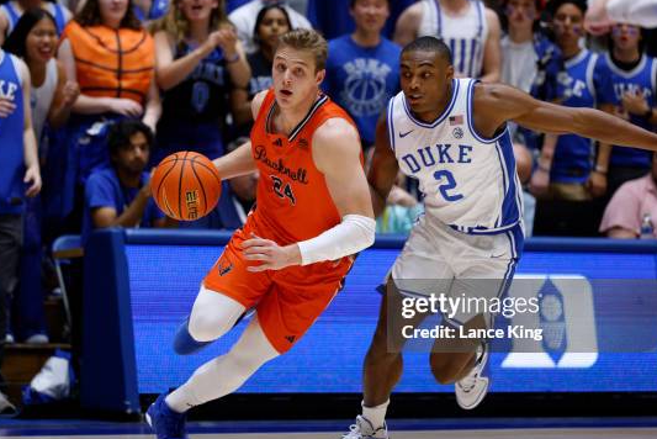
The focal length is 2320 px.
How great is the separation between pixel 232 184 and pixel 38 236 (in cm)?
147

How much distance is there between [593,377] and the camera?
50.7 ft

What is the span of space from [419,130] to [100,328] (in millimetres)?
3690

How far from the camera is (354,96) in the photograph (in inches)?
679

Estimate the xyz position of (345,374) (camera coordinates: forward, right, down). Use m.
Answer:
(14.72, 0.11, 0.98)

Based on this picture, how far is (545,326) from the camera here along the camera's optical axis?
1503 centimetres

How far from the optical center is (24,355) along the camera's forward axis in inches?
620

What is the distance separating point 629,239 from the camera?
15731 millimetres

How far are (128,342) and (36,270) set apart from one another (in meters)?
1.91

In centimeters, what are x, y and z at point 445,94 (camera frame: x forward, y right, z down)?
(1125, 57, -61)

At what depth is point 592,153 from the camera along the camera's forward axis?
61.3 feet

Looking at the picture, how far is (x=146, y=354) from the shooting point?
14.1 m

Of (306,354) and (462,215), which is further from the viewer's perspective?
(306,354)

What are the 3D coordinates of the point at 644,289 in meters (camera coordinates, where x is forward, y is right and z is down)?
(15.63, 2.13, 0.47)

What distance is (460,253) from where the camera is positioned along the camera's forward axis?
11549mm

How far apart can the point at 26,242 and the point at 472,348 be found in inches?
189

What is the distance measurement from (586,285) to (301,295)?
4750 millimetres

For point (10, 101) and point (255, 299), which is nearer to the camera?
point (255, 299)

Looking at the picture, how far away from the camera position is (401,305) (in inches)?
449

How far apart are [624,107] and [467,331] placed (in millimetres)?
6946

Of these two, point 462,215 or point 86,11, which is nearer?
point 462,215
